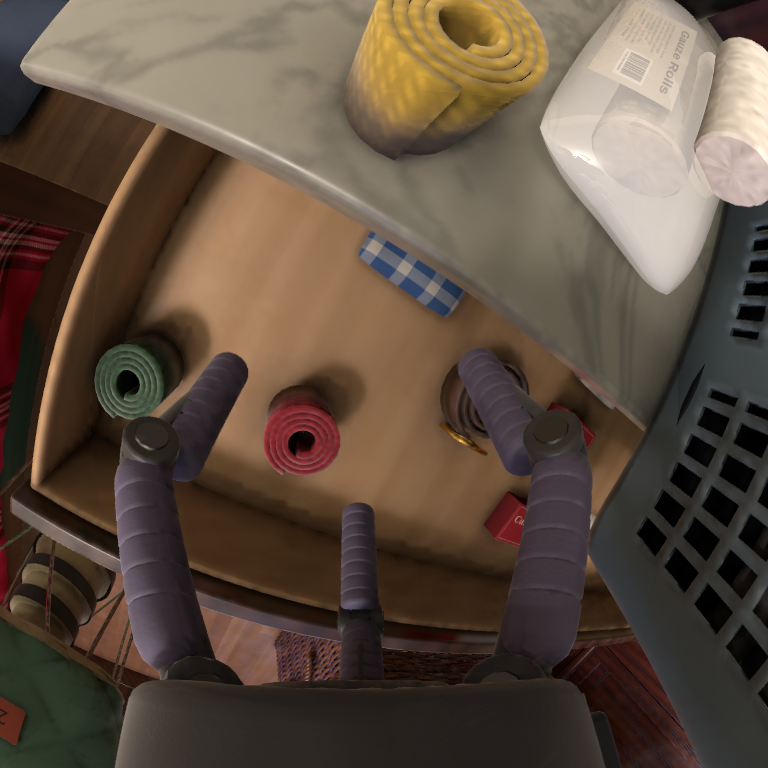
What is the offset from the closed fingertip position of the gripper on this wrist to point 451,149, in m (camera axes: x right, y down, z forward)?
(0.039, -0.118, 0.008)

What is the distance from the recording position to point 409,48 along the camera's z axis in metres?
0.070

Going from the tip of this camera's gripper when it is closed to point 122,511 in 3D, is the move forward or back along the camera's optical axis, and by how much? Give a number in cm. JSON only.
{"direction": "back", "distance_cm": 7.1}

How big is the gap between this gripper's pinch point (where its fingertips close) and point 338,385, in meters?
0.195

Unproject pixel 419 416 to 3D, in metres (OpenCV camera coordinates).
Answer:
(0.033, 0.030, 0.347)

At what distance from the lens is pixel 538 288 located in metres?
0.163

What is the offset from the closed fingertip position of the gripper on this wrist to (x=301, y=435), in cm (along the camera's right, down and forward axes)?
(-5.7, 2.4, 17.0)

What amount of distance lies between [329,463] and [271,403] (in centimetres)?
7.3

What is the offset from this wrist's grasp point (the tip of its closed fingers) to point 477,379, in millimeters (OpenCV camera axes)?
(37, -19, -22)

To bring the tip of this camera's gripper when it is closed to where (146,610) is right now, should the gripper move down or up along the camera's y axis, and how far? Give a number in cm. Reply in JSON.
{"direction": "down", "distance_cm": 1.9}

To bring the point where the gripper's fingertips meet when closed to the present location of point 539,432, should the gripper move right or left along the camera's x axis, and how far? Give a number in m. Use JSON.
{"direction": "right", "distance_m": 0.044}

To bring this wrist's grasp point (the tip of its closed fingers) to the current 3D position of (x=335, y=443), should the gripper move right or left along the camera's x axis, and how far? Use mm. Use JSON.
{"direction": "left", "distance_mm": 25}

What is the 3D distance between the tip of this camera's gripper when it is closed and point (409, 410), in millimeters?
217

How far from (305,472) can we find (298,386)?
2.97 inches

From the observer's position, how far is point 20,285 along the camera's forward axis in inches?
15.80

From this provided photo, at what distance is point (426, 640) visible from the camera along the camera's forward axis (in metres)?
0.273

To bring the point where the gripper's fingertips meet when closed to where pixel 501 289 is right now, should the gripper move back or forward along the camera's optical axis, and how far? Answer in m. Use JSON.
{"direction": "forward", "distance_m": 0.030}

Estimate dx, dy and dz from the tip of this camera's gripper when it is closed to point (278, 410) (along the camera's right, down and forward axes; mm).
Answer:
(-66, 1, 133)

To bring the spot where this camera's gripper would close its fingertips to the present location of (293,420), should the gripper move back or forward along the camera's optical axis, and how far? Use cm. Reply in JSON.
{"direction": "forward", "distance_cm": 12.8}

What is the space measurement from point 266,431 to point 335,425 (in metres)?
0.050
